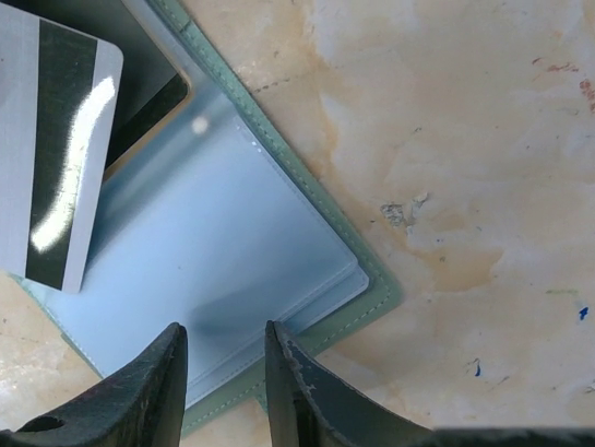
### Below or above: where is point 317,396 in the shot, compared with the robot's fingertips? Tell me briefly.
Point 317,396 appears below the robot's fingertips in the shot.

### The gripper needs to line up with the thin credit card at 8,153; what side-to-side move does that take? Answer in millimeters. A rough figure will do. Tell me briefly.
Close to 59 mm left.

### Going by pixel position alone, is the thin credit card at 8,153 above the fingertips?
Yes.

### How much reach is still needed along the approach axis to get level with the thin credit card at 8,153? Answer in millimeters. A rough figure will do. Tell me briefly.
Approx. 26 mm.

